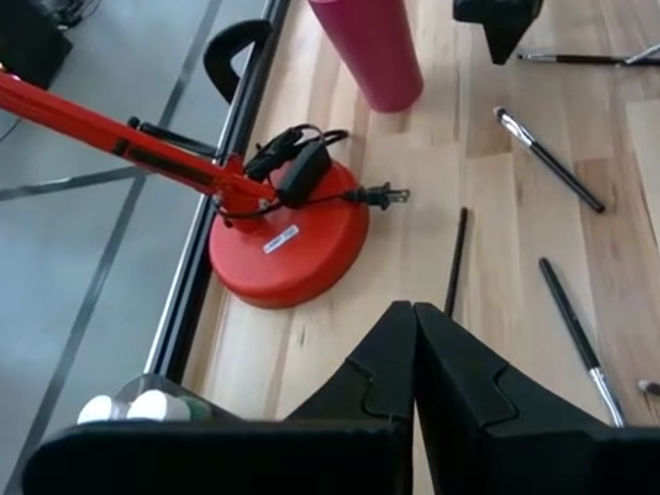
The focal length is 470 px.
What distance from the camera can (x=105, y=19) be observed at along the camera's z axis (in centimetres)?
320.1

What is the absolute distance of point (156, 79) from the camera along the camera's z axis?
99.79 inches

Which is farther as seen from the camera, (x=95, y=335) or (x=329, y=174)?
(x=95, y=335)

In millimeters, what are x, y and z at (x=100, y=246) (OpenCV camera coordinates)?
(-930, -6, 2007)

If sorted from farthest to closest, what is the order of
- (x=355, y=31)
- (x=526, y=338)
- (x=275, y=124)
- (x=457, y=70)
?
(x=275, y=124) > (x=457, y=70) > (x=355, y=31) > (x=526, y=338)

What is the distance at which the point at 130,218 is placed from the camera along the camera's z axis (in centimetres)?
202.0

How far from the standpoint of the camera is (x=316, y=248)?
1.245ft

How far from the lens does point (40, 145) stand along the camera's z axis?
2.69m

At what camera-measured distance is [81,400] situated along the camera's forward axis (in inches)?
63.69

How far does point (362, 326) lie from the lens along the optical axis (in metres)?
0.36

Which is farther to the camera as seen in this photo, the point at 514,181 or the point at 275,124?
the point at 275,124

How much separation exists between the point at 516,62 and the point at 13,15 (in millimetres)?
3294

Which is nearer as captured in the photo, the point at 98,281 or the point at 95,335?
the point at 95,335

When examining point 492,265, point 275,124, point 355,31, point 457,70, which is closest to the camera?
point 492,265

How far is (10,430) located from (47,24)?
8.020 ft

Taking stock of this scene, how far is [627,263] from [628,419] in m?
0.10

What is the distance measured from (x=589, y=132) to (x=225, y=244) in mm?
314

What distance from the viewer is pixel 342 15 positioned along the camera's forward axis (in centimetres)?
37.1

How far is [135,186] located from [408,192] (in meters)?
1.97

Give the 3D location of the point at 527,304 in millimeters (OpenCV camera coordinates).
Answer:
(134, 39, 310)

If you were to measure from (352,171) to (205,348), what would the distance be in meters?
0.20

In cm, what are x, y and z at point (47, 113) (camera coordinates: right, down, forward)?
(-18.9, -9.0, 33.3)

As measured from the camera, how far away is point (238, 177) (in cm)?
37.2
